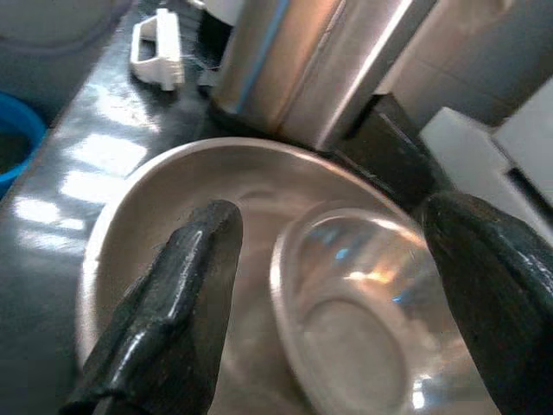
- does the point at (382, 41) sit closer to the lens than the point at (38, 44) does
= yes
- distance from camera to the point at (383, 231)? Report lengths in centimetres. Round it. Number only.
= 19
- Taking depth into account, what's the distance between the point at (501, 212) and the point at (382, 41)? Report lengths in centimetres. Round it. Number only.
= 17
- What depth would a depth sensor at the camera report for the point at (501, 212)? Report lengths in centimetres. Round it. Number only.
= 8
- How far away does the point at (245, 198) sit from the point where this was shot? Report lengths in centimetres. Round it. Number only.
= 20
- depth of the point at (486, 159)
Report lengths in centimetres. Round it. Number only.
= 40
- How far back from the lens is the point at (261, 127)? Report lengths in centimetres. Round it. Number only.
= 25
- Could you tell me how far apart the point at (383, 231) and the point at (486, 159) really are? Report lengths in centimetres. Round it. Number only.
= 29
